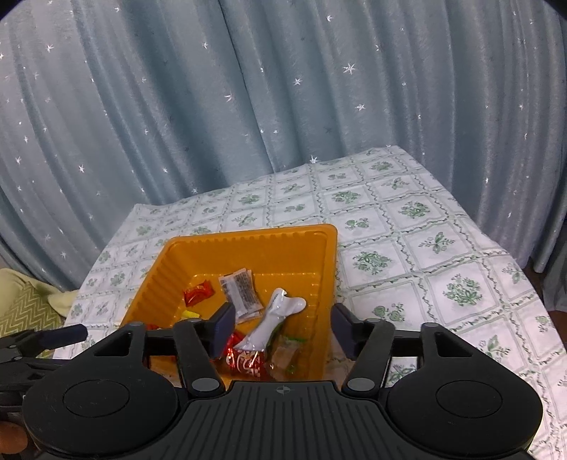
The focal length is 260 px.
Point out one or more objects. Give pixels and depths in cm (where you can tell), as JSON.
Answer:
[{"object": "table", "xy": [425, 248], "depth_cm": 33.9}, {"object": "long white packet", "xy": [276, 318], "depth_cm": 30.2}, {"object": "orange plastic tray", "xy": [248, 244], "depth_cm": 36.9}, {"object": "yellowish cushion", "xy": [25, 304]}]

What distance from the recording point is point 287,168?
26.63 inches

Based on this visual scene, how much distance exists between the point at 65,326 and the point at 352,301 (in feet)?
1.952

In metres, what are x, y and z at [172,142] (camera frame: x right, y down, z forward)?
(-0.304, -0.281, 0.648)

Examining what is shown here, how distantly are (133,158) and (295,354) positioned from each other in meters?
0.688

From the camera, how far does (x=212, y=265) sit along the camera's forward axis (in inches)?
16.16

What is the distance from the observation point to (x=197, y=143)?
26.64 inches

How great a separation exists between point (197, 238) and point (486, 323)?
0.413 m

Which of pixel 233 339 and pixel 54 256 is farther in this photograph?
pixel 54 256

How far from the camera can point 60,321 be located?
838 mm

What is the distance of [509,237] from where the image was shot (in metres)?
0.899

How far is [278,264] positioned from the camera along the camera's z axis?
37.4cm

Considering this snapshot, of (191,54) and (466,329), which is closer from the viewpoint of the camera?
(466,329)

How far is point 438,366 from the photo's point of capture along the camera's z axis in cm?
5.8

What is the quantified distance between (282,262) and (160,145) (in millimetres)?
528

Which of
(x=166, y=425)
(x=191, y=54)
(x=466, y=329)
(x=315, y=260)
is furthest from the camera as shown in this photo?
(x=191, y=54)

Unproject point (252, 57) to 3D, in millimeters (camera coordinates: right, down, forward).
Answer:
(-68, -419, 484)

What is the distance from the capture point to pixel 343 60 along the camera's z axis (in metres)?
0.495
